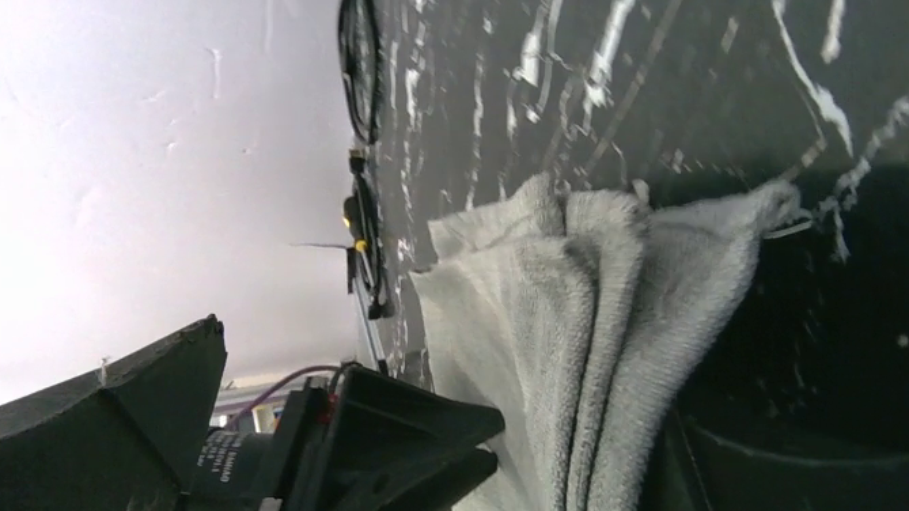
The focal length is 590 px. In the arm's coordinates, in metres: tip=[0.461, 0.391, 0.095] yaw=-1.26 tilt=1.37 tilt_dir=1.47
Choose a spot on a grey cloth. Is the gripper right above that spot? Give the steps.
Grey cloth: pixel (612, 337)
Where the gripper would land: (646, 296)
Gap right in the image ≈ 0.042 m, after correcting for the viewing angle (in raw pixels, the point is left of the landing spot)
Gap up in the image ≈ 0.020 m, after correcting for the viewing angle (in raw pixels, the point is below the landing spot)
Image right, in the arm's axes = (cos(yaw), sin(yaw)) = (cos(-1.26), sin(-1.26)) = (0.306, -0.952)
Image up, in the arm's axes = (-sin(yaw), cos(yaw)) = (0.952, 0.306)
Move = gap right * image right + gap up * image up = 0.042 * (0.306, -0.952) + 0.020 * (0.952, 0.306) = (0.032, -0.034) m
Goal = tip + move = (0.461, 0.391) + (0.032, -0.034) = (0.493, 0.357) m
Distance to move = sqrt(0.032^2 + (-0.034)^2) = 0.047 m
Lined up (within 0.02 m)? 0.047 >= 0.02, so no
